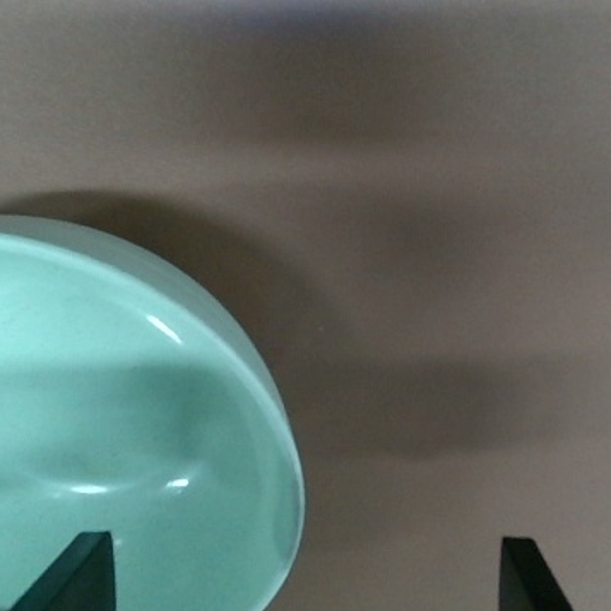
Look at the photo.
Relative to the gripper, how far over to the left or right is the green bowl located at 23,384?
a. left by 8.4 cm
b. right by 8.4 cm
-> a
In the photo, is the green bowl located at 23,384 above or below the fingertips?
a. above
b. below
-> a
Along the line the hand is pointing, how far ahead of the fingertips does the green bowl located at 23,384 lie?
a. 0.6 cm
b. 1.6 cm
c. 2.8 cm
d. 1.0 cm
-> c
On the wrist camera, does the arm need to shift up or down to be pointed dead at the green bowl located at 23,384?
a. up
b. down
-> a
